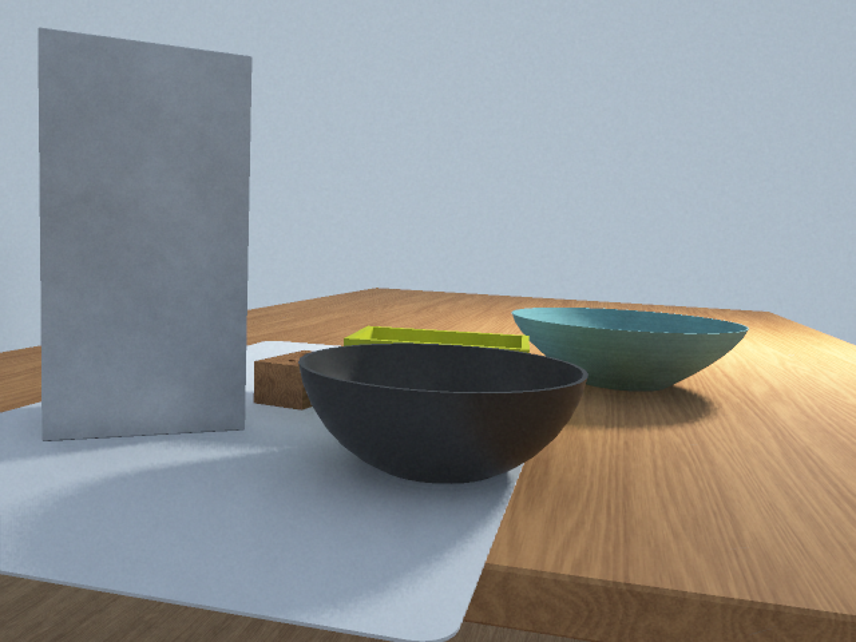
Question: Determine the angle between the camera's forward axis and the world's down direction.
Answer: About 84°.

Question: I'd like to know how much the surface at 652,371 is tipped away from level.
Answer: About 39°.

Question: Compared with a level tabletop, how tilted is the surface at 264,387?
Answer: About 90°.

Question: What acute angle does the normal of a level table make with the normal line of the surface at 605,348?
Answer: About 49°.

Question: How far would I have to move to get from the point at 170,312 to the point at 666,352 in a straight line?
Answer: About 0.424 metres.

